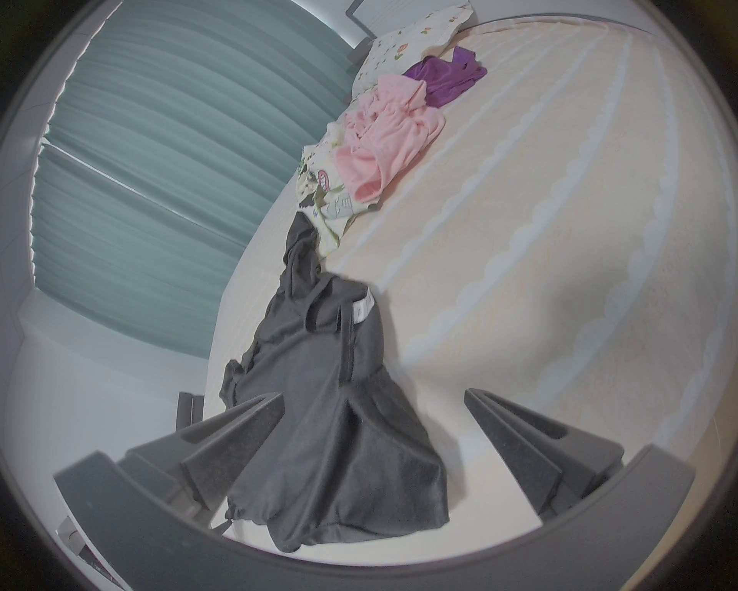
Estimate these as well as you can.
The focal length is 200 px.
What distance is the surface at (348, 339) from the camera at?
169mm
What distance is the surface at (432, 426) from the camera at?
117mm
What distance is the surface at (384, 329) from the camera at?
177mm
What distance is the surface at (278, 408) from the camera at?
85mm
What distance is the surface at (338, 153) from the camera at?
243mm
What distance is the surface at (222, 351) from the camera at?
642mm
How much distance separates the camera from the surface at (372, 433)?
133mm
Quick check: how far is the surface at (432, 426) from the surface at (222, 351)?
807mm
